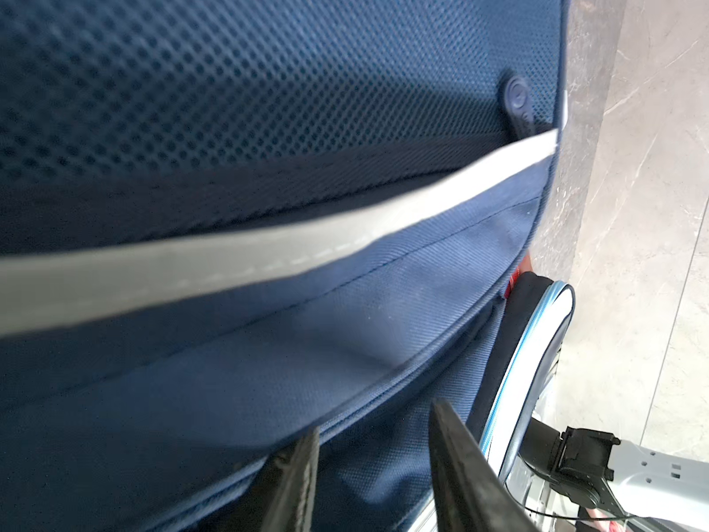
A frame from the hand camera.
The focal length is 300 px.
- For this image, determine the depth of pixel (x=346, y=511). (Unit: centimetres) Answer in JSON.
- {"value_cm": 10.4}
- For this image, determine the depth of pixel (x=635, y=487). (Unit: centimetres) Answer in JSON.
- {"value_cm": 33.7}
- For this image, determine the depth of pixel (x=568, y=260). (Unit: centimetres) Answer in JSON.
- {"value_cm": 57.9}
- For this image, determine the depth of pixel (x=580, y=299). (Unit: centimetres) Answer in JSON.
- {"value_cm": 66.5}
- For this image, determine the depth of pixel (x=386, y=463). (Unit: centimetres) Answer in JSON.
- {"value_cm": 11.2}
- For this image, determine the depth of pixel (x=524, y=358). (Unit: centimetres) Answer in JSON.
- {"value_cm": 30.8}
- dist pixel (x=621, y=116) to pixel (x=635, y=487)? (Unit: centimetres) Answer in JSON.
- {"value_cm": 62.9}
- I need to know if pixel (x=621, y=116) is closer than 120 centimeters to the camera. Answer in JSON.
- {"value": true}
